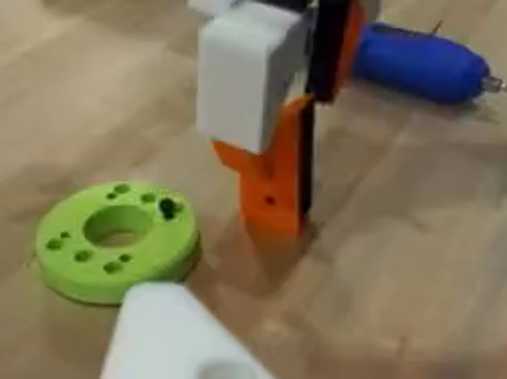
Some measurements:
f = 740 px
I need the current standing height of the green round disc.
22 millimetres
